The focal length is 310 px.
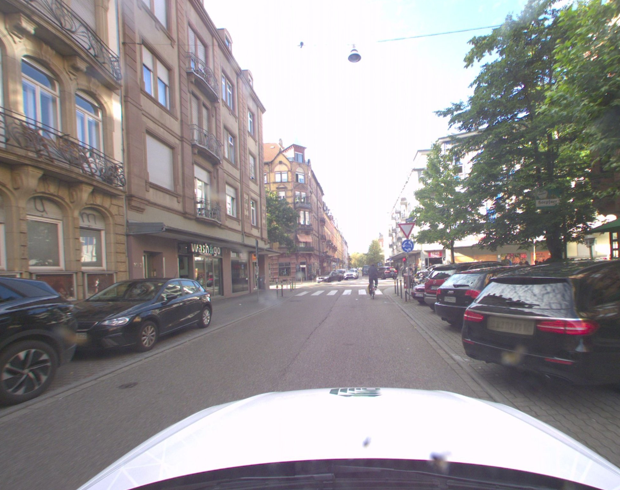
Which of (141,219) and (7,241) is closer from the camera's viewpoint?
(7,241)

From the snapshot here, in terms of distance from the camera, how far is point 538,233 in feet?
36.3

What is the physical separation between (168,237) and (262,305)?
15.7 ft

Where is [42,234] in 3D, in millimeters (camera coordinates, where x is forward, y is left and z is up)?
(9454, 7091, 207)

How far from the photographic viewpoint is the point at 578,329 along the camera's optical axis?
2.71 metres

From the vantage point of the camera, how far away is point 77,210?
33.0 feet

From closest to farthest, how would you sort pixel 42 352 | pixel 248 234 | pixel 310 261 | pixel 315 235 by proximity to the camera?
pixel 42 352, pixel 248 234, pixel 310 261, pixel 315 235

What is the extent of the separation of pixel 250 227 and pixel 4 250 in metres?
15.7

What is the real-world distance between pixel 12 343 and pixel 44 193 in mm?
6639

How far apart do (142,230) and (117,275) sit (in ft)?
5.47

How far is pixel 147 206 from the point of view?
42.9ft

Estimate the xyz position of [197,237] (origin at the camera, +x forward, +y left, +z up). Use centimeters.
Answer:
(1419, 474, 25)

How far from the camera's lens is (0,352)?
13.1 ft

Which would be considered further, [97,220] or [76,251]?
[97,220]

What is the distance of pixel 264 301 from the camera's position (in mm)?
16398

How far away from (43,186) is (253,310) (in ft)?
23.4

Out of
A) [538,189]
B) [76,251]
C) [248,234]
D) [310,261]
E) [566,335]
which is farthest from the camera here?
[310,261]

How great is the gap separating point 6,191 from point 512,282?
1100 centimetres

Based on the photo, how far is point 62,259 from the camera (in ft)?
32.3

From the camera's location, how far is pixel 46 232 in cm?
960

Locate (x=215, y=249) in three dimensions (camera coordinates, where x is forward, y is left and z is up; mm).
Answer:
(16802, 4751, -282)

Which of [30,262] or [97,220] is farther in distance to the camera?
[97,220]

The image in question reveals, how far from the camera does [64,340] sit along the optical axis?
474 centimetres
